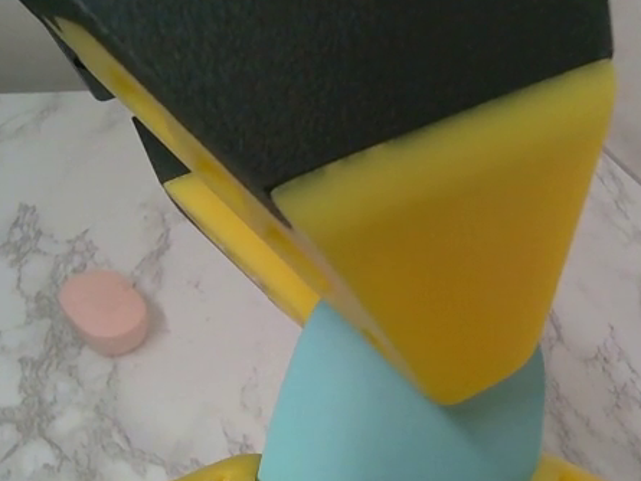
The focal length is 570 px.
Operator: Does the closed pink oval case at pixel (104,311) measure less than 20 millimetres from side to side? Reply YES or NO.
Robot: NO.
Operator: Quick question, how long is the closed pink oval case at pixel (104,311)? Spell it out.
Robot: Sixty-one millimetres.
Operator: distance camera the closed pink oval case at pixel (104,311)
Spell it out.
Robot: Three hundred forty-three millimetres.
